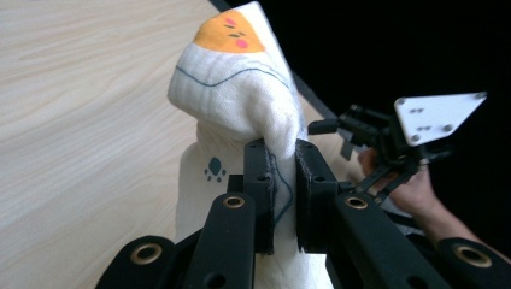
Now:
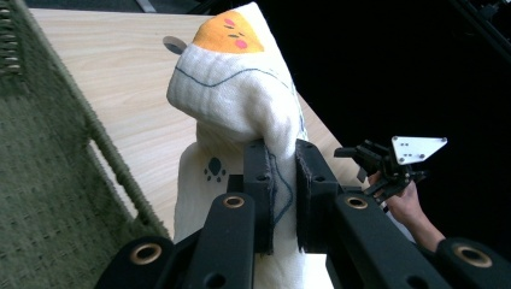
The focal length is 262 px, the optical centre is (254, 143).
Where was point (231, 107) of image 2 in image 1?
moved
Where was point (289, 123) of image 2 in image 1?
moved
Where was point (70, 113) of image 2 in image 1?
out of view
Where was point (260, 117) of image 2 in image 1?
moved
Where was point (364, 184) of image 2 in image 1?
[351, 163]
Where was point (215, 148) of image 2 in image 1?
moved
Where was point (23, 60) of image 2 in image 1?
out of view
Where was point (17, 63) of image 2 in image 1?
out of view
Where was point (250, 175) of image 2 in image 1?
on the gripper
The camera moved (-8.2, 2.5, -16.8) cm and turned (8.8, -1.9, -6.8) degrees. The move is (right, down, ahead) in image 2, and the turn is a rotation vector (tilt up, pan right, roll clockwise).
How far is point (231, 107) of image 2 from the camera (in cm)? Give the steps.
Same point in image 1: it moved, so can't triangulate
Estimated depth ≈ 10.1 cm
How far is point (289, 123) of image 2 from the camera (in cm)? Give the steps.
Same point in image 1: it moved, so can't triangulate
Estimated depth ≈ 9.5 cm
